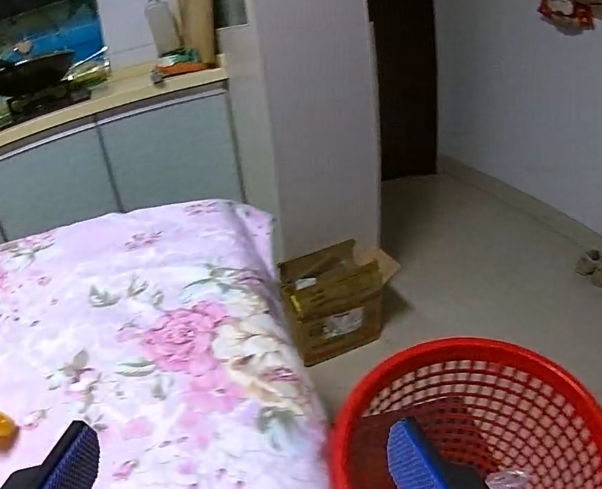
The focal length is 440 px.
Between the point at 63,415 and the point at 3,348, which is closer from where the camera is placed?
the point at 63,415

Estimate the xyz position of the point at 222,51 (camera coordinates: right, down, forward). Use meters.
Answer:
(-0.202, -0.554, 1.140)

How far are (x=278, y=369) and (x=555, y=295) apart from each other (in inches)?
58.17

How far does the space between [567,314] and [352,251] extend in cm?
81.8

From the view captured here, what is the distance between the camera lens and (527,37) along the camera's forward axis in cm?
163.6

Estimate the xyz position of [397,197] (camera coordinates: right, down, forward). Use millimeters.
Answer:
(491, -246, 2178)

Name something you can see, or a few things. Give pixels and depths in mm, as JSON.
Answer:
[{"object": "red basket", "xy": [559, 407], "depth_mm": 277}]

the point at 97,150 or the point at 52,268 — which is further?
the point at 97,150

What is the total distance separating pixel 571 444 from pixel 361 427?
0.171 meters

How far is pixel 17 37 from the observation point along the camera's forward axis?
125.4 cm

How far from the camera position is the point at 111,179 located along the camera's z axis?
115.4 cm

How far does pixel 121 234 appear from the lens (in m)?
0.481

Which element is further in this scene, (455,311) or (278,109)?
(455,311)

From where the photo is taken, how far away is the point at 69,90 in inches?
48.49

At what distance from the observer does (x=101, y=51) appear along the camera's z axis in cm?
144.1

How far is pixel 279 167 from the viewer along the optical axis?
1089mm

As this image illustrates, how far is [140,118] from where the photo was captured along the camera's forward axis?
112.3 centimetres

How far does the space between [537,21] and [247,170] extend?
1493 millimetres
